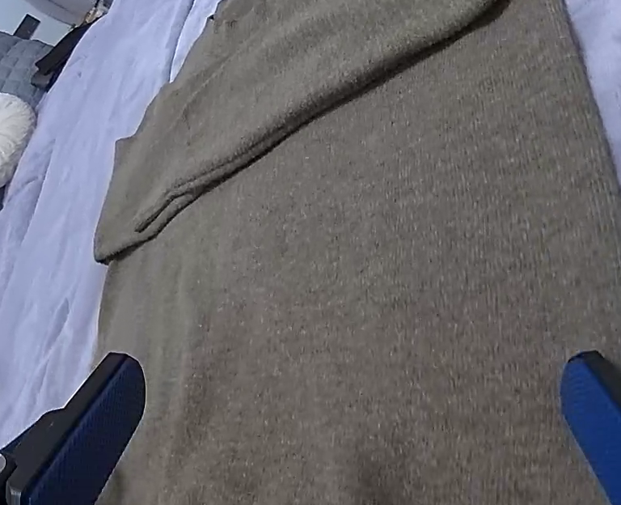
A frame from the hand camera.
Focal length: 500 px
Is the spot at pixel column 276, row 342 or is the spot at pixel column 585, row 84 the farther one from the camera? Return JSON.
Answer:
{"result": "spot at pixel column 276, row 342"}
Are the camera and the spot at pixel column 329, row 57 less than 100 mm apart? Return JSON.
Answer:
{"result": false}
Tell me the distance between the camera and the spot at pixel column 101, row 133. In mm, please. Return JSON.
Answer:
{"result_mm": 627}
